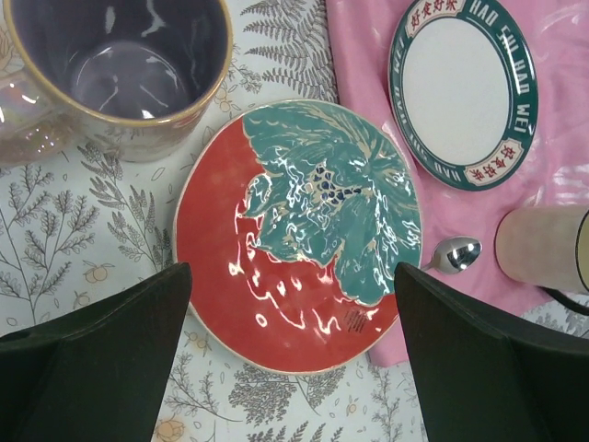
Which one is closer to the lens, the spot at (x=285, y=408) or the spot at (x=213, y=197), in this image? Reply in plain English.
Weighing the spot at (x=285, y=408) against the spot at (x=213, y=197) for camera distance, the nearer is the spot at (x=213, y=197).
Which one is closer to the lens, the spot at (x=462, y=353) or the spot at (x=439, y=188), in this image? Reply in plain English.
Weighing the spot at (x=462, y=353) against the spot at (x=439, y=188) for camera distance, the nearer is the spot at (x=462, y=353).
Which one is closer to the lens, the spot at (x=125, y=268) or the spot at (x=481, y=424), in this image? Reply in plain English.
Weighing the spot at (x=125, y=268) against the spot at (x=481, y=424) for camera distance, the nearer is the spot at (x=481, y=424).
For this image, determine the depth of the spot at (x=262, y=126). Reply in plain English.
The photo places the spot at (x=262, y=126) at a depth of 10.6 inches.
how far between the spot at (x=481, y=424) and the spot at (x=439, y=188)
Reply in plain English.
The distance of the spot at (x=481, y=424) from the spot at (x=439, y=188) is about 11.8 inches.
Determine the distance from the spot at (x=262, y=126) to the spot at (x=125, y=268). Reply in plain English.
The spot at (x=262, y=126) and the spot at (x=125, y=268) are 5.6 inches apart.
